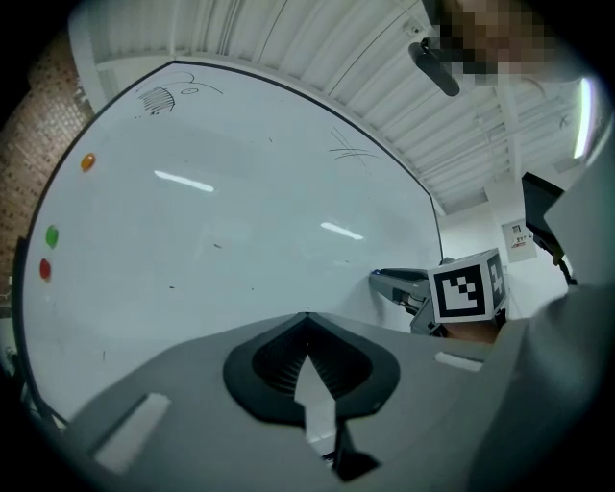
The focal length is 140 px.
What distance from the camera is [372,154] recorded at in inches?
15.30

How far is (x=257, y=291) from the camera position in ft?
0.543

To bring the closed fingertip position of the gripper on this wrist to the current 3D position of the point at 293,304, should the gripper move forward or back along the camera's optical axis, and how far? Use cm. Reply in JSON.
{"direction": "forward", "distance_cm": 7.3}

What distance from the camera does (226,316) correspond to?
0.143 metres

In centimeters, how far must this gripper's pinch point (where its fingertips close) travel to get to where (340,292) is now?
12.2

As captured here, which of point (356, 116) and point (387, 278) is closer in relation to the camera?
point (387, 278)

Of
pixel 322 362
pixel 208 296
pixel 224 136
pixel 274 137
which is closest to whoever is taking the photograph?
pixel 322 362

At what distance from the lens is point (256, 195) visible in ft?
0.626

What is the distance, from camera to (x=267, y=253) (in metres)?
0.182

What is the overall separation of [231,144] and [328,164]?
185mm

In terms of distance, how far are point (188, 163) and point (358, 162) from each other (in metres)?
0.362

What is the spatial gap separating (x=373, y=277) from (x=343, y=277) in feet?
0.207

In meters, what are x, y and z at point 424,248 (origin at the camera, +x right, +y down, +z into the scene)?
(0.401, 0.013, 0.423)

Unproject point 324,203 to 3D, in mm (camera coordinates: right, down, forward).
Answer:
(28, -72, 245)

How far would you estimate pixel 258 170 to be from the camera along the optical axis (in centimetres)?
20.1

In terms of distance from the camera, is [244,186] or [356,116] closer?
[244,186]

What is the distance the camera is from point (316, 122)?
29.8cm

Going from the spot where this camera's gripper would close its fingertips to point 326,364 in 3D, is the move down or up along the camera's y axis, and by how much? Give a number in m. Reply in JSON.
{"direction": "down", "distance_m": 0.028}

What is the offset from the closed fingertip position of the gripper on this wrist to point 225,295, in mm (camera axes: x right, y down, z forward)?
(-102, 5, 38)

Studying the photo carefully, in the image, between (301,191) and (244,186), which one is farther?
(301,191)

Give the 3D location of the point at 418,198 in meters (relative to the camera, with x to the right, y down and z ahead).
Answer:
(0.461, -0.194, 0.506)

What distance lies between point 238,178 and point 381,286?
0.282 metres

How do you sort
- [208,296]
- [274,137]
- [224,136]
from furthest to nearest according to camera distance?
1. [274,137]
2. [224,136]
3. [208,296]

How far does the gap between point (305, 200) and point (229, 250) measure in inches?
5.38

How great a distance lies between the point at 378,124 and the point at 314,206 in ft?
6.635

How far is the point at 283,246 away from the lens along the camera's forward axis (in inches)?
7.66

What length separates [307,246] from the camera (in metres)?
0.212
